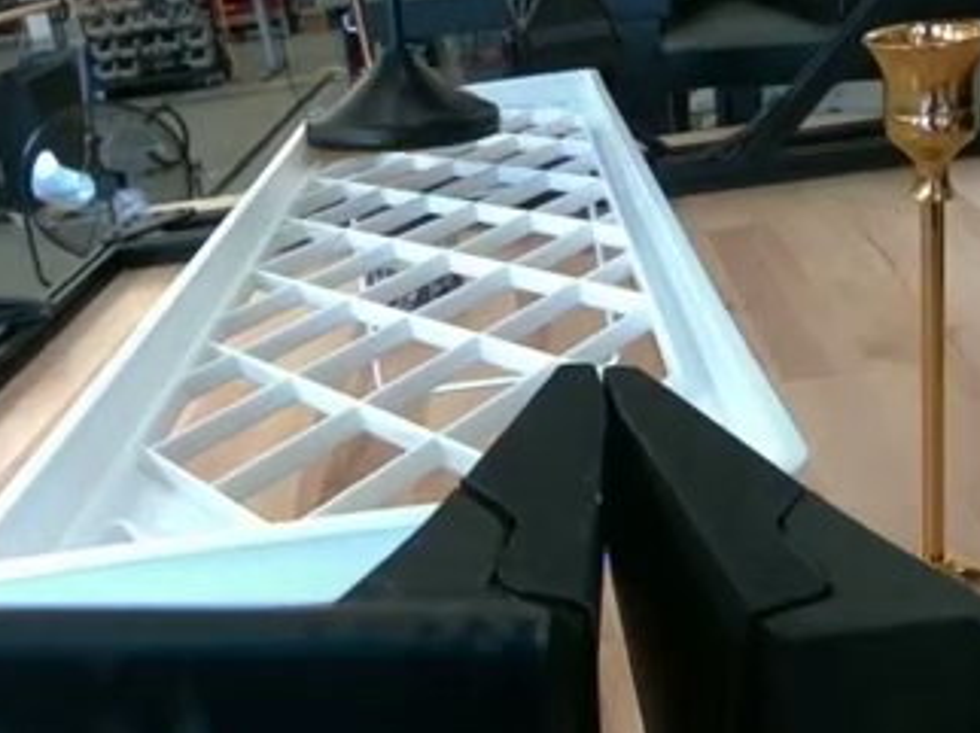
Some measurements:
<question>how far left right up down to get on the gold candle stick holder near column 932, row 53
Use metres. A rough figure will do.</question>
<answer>0.09 meters to the right, then 0.01 meters up</answer>
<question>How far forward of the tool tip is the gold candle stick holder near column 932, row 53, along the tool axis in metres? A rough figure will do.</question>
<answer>about 0.15 meters</answer>
